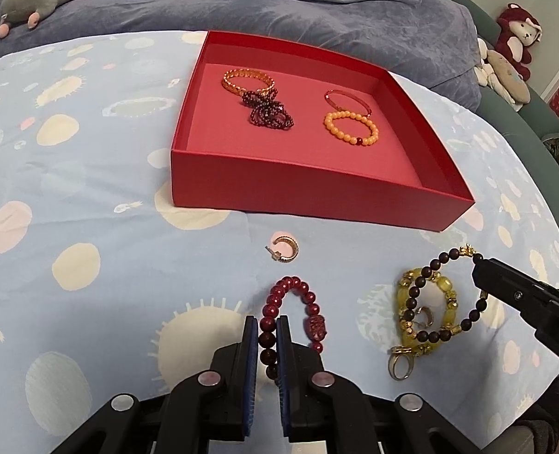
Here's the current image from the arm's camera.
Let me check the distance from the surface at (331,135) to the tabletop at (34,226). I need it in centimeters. Around 27 cm
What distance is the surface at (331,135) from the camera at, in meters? Around 0.28 m
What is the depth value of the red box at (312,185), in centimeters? Around 18 cm
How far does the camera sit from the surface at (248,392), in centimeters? Around 7 cm
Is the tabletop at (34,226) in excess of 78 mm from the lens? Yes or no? Yes
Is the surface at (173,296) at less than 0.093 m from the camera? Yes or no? No
